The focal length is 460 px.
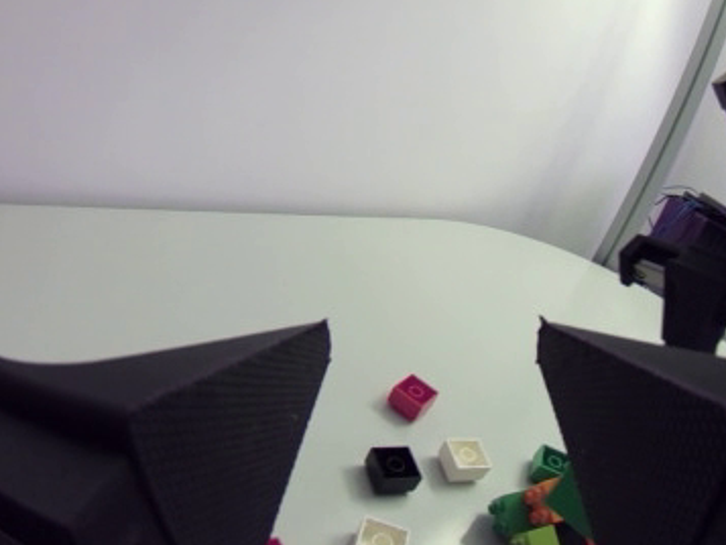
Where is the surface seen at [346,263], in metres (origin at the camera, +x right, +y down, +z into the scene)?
(-0.021, -0.012, 0.606)

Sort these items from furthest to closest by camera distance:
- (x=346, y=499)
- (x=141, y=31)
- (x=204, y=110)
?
(x=204, y=110)
(x=141, y=31)
(x=346, y=499)

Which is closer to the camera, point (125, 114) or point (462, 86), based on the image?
point (125, 114)

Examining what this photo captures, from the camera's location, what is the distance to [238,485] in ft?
0.263

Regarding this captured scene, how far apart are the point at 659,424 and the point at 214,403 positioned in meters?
0.072

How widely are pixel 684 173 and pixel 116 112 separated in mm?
2191

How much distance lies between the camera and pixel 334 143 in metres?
0.671

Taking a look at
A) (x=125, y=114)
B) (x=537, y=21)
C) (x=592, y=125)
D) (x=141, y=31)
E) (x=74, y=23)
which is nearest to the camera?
(x=74, y=23)

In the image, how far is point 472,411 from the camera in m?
0.429

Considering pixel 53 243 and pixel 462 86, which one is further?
pixel 462 86

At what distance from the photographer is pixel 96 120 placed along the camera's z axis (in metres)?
0.459

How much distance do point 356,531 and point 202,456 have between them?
0.855 ft

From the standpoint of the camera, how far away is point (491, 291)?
668 millimetres

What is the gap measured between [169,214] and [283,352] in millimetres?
515

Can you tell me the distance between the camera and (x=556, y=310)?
2.228ft

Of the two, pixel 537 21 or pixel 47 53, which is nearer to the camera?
pixel 47 53

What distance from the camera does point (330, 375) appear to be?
41.6 centimetres

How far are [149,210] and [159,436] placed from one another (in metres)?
0.551

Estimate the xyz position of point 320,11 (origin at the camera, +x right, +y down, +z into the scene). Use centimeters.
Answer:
(-6.5, -33.4, 53.1)

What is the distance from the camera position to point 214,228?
565mm

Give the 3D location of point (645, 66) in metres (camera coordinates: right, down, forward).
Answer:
(0.766, -0.553, 0.997)

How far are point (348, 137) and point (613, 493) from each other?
0.656 meters

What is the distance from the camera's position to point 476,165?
863 millimetres
